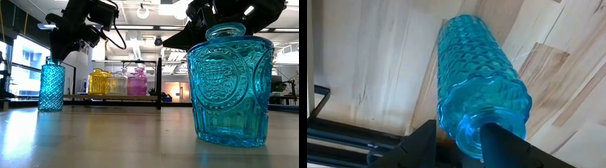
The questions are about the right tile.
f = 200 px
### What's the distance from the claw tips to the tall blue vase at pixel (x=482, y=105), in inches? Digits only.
0.8

